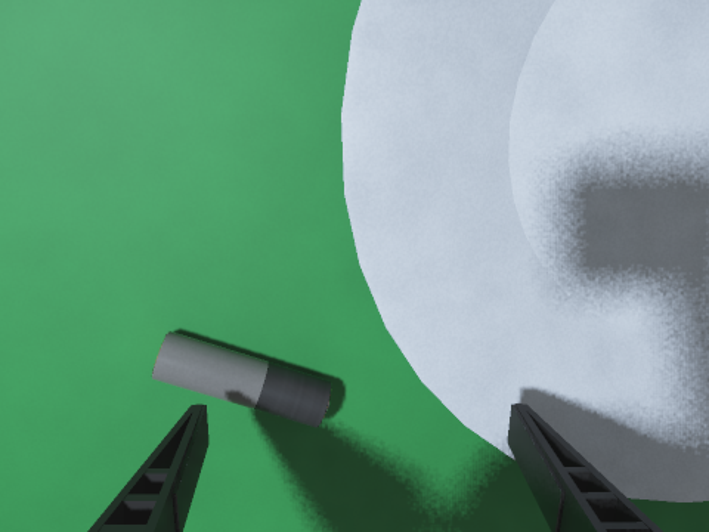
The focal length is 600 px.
Input: What's the depth of the battery at x=242, y=380 in this frame, in mm? Digits only.
Output: 166
Input: What's the distance from my viewpoint to the point at x=112, y=393, in mm? Digits only.
Output: 178
Input: How much distance separates the camera from the plate at x=593, y=225, in mm? Digits only.
Output: 173
Input: Please report the distance between the lens and the point at x=582, y=3. (in mm) Digits only.
Output: 157
Input: Find the distance between the point at x=225, y=285 and the camera. (in mm) Digits only.
Output: 172
